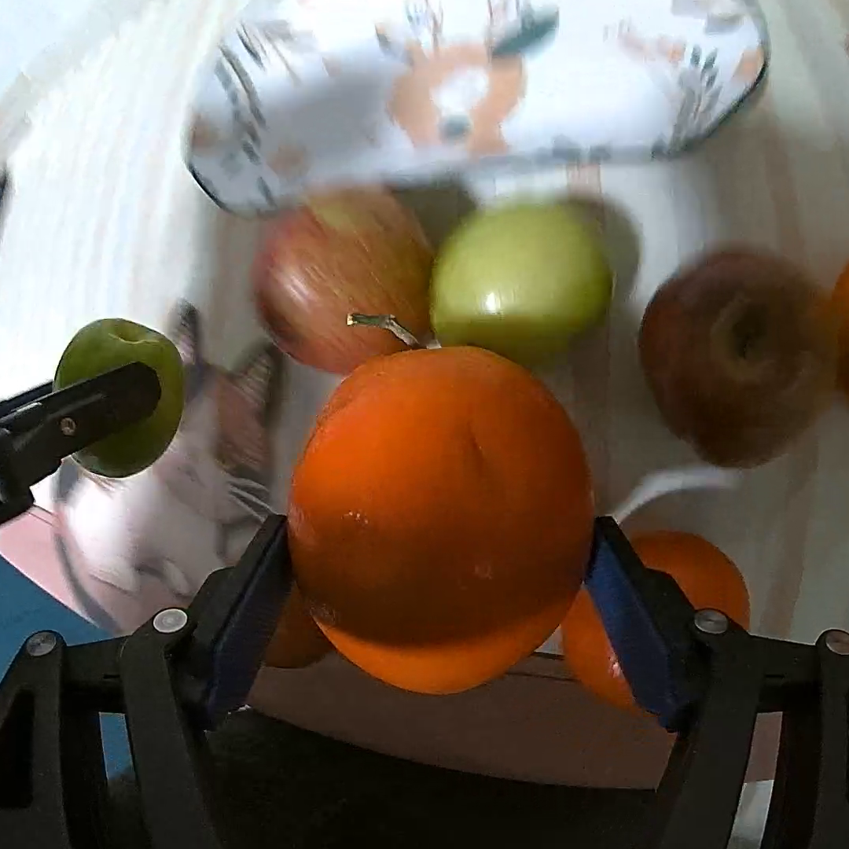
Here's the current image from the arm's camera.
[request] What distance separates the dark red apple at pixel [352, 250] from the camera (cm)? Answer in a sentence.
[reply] The camera is 13.6 cm from the dark red apple at pixel [352, 250].
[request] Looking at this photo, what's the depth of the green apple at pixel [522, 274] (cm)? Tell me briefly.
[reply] 12.2 cm from the camera.
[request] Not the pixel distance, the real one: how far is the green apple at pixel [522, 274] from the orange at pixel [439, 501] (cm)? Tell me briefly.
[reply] Around 6.6 cm, point to point.
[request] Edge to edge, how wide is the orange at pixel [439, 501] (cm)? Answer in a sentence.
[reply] My estimate is 6.3 cm.
